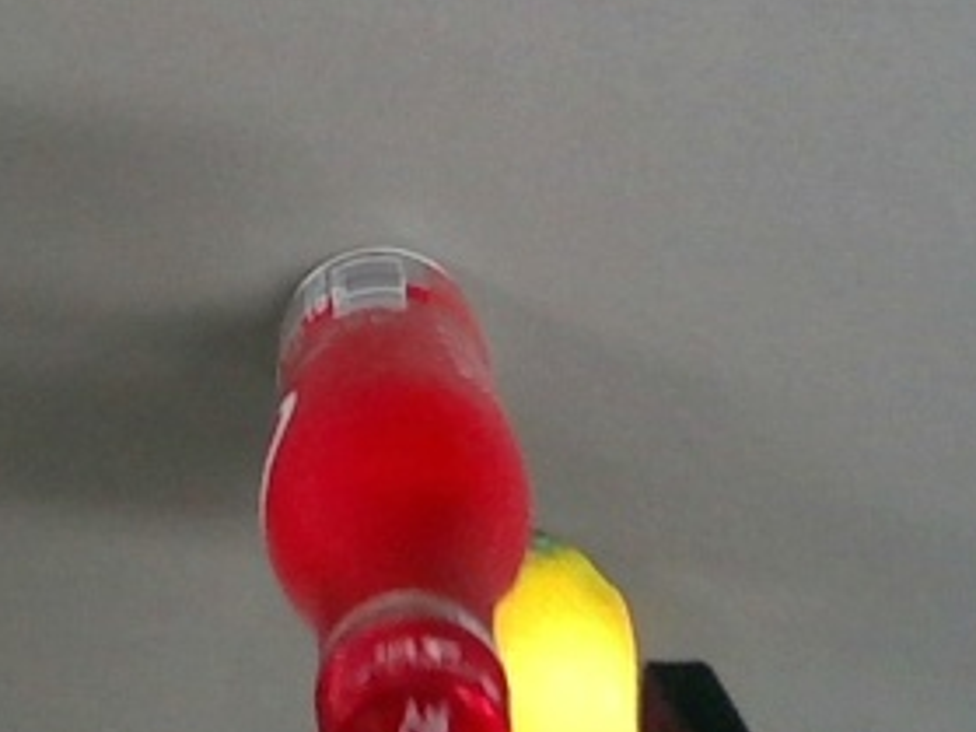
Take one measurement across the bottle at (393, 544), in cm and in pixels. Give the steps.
Physical span ≈ 4.4 cm
Endpoints: (267, 544), (526, 544)
Span in pixels = 526 − 267 = 259 px
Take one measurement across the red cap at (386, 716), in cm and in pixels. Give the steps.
Physical span ≈ 2.5 cm
Endpoints: (320, 716), (508, 716)
Span in pixels = 508 − 320 = 188 px
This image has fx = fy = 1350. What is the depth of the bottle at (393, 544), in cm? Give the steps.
Distance = focal length × physical span ÷ span in pixels = 1350 × 4.4 ÷ 259 = 22.9 cm
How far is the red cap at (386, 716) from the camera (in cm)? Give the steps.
Distance = focal length × physical span ÷ span in pixels = 1350 × 2.5 ÷ 188 = 18.0 cm
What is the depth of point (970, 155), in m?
0.34
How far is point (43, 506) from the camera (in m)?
0.36
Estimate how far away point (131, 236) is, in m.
0.34
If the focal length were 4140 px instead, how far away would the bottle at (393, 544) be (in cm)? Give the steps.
Distance = focal length × physical span ÷ span in pixels = 4140 × 4.4 ÷ 259 = 70.3 cm
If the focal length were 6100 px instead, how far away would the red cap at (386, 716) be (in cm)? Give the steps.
Distance = focal length × physical span ÷ span in pixels = 6100 × 2.5 ÷ 188 = 81.1 cm
